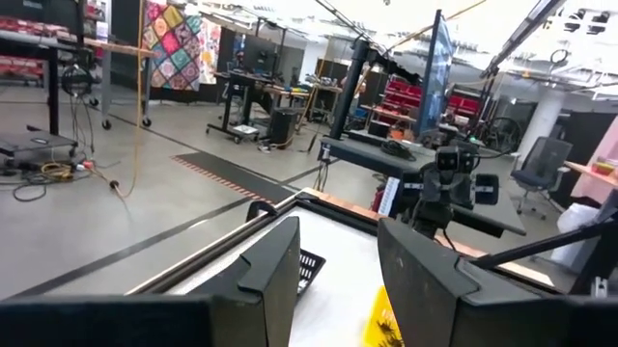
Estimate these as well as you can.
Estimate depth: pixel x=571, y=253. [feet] Approx. 9.9 ft.
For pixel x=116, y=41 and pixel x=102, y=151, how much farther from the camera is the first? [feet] Approx. 2.6 ft.
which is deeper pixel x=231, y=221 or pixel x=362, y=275 Pixel x=231, y=221.
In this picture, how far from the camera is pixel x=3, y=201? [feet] Approx. 6.8 ft.
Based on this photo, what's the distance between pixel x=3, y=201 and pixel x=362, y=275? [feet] Approx. 8.5 ft.
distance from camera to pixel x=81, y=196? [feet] Approx. 7.7 ft.
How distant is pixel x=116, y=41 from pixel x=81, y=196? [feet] Approx. 8.6 ft.
